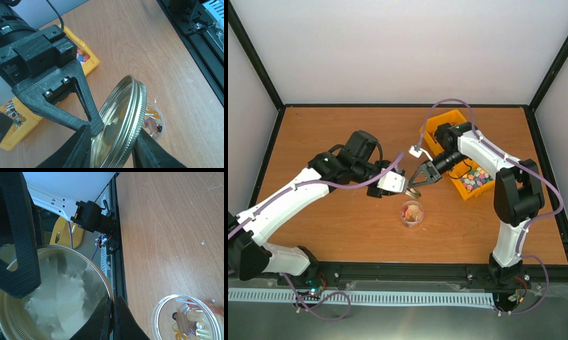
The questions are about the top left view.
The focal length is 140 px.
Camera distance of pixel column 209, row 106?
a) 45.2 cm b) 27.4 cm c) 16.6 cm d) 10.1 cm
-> b
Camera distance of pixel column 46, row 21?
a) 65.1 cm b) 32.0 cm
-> a
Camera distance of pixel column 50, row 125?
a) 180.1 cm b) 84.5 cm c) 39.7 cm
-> c
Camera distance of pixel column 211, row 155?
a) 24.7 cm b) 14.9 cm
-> a
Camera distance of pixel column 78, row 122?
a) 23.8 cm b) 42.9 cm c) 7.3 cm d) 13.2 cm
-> d
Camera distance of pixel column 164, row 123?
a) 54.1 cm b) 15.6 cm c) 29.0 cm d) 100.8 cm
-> c
